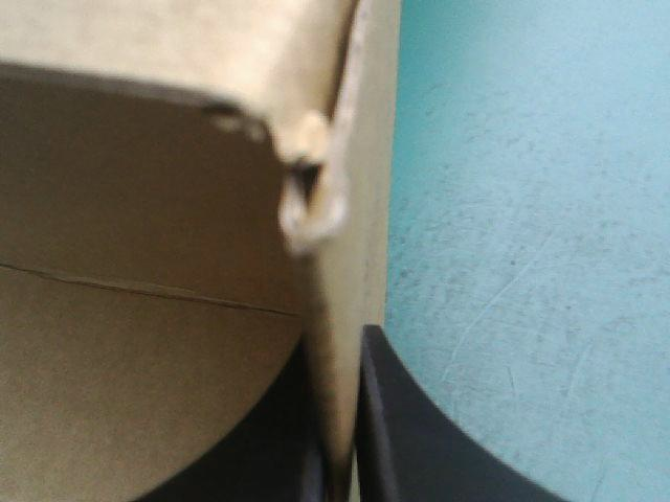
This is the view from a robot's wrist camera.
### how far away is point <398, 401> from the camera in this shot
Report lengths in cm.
8.6

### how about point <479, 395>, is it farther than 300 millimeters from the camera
no

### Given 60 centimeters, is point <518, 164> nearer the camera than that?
yes

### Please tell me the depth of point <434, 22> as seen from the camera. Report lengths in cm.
33.9

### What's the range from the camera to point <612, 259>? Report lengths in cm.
24.6

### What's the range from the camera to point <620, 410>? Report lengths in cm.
21.4

